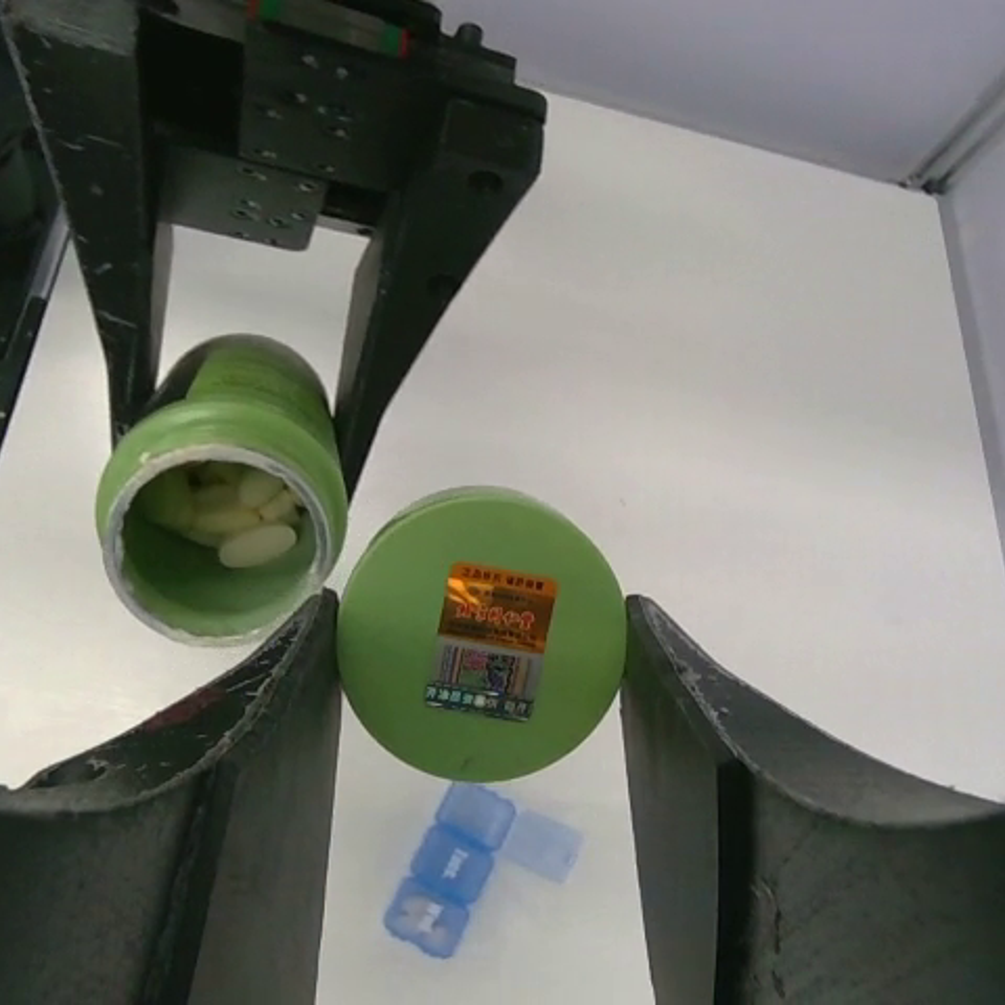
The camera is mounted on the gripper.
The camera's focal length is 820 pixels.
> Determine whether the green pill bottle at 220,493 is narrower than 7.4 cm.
Yes.
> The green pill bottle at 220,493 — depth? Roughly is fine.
Looking through the camera, the green pill bottle at 220,493 is about 17 cm away.
